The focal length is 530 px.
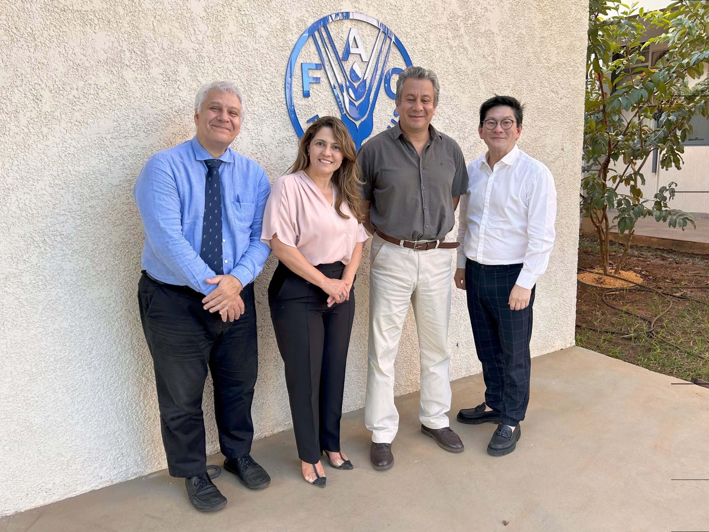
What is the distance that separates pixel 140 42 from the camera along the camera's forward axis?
7.24ft

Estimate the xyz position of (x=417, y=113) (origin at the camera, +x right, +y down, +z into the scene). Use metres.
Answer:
(0.28, -0.68, 2.35)

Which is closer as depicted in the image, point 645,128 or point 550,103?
point 550,103

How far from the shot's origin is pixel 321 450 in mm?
2500

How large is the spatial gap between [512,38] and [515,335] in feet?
6.46

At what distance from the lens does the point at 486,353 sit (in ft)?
9.23

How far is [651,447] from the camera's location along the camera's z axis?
101 inches

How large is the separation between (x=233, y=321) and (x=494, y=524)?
1333 millimetres

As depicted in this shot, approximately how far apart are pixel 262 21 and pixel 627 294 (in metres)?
4.66

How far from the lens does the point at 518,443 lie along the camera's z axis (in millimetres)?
2676

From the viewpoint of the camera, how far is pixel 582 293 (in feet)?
18.4

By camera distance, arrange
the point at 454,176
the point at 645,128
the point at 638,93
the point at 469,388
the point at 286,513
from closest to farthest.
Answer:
the point at 286,513 → the point at 454,176 → the point at 469,388 → the point at 638,93 → the point at 645,128

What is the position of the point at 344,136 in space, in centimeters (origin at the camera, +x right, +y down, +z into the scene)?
(-4, -54, 219)

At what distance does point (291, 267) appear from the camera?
2186 mm

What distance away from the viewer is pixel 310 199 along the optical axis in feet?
7.23

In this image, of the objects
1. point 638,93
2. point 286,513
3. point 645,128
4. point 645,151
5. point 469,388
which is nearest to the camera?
point 286,513

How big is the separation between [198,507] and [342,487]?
0.61 m

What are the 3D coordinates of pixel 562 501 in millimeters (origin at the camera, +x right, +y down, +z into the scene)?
(866, 976, 2184)

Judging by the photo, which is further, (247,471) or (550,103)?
(550,103)

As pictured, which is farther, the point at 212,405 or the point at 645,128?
the point at 645,128

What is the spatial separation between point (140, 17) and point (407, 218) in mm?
1418

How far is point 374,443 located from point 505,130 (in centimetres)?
161

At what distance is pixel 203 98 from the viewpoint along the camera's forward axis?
2.05 m
